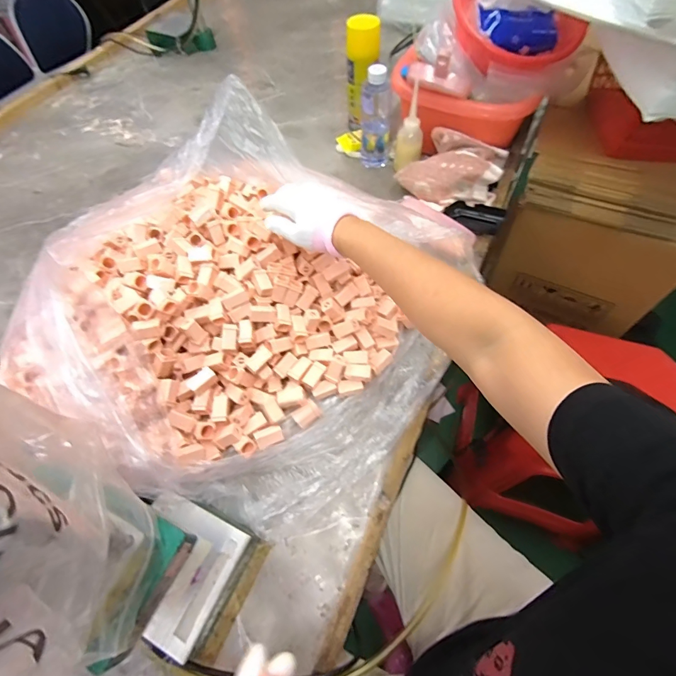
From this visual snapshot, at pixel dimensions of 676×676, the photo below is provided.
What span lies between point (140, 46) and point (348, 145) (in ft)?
2.652

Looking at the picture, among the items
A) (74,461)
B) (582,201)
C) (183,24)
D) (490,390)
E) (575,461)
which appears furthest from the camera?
(183,24)

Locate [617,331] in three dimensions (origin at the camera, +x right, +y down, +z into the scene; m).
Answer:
(0.623, -0.015, 0.839)

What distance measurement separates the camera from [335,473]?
0.486m

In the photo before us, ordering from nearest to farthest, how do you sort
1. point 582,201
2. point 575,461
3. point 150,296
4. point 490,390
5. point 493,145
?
point 575,461 < point 490,390 < point 150,296 < point 582,201 < point 493,145

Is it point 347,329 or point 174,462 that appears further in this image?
point 347,329

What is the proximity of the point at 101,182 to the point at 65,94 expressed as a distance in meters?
0.422

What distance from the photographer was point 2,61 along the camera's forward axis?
1.136m

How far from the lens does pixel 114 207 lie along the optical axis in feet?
1.616

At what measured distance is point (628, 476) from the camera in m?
0.218

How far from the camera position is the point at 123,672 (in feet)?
1.281

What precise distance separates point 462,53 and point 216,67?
72.0 cm

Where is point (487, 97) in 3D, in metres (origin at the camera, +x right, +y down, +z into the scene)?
(0.273, -0.439, 0.687)

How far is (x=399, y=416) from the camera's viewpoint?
0.508 meters

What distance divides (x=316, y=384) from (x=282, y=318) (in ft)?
0.342

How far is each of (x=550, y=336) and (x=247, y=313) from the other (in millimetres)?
378

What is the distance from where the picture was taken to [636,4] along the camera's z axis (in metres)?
0.386

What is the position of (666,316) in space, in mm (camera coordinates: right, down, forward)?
(1086, -70, 1241)

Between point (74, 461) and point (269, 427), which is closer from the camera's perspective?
point (74, 461)

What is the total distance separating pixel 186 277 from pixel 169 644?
0.421 metres

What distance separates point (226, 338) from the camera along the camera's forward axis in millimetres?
513

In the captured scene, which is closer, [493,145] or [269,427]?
[269,427]

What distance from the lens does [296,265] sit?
0.572m
